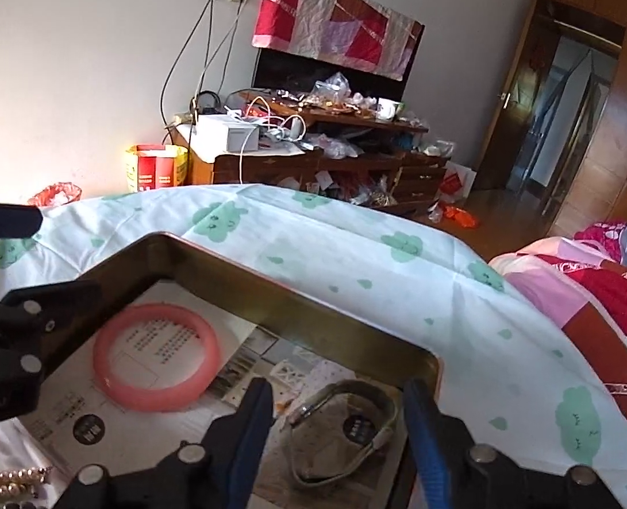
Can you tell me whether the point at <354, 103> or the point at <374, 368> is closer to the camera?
The point at <374, 368>

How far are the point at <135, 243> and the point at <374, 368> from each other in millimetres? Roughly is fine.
~169 millimeters

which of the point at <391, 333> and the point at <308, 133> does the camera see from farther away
The point at <308, 133>

